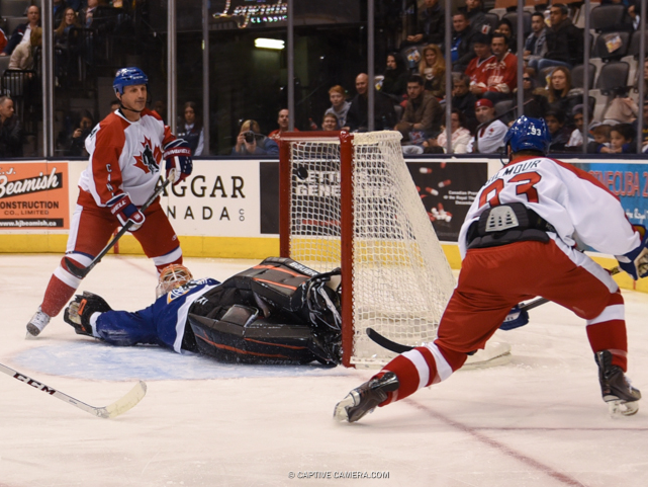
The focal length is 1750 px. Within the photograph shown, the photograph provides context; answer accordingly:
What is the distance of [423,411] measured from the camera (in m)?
5.60

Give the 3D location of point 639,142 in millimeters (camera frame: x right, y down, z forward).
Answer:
(2106, -675, 11639)

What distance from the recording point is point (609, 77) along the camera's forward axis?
40.4 feet

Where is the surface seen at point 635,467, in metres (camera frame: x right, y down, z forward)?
(0.80, 0.58, 4.49)

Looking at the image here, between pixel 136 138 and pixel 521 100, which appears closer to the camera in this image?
pixel 136 138

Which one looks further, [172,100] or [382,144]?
[172,100]

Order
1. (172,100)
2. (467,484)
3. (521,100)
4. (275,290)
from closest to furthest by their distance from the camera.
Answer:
1. (467,484)
2. (275,290)
3. (521,100)
4. (172,100)

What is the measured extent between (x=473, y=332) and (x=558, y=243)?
0.37 m

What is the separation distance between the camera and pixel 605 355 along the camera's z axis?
209 inches

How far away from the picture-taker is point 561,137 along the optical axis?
12658mm

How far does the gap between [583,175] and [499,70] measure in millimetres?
8280

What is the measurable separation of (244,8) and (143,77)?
24.8 feet

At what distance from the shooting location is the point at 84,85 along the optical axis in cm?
1618

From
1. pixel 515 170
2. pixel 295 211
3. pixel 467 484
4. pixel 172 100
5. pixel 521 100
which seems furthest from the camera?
pixel 172 100

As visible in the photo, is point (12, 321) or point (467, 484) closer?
point (467, 484)

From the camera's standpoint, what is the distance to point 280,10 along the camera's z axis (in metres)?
15.3

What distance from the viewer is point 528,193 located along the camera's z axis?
5081 mm

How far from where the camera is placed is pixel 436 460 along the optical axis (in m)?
4.61

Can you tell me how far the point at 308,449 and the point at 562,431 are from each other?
0.84m

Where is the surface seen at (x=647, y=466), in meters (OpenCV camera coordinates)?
(0.84, 0.57, 4.50)

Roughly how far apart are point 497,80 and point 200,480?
372 inches

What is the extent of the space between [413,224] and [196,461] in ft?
8.56

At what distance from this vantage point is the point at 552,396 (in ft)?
19.8
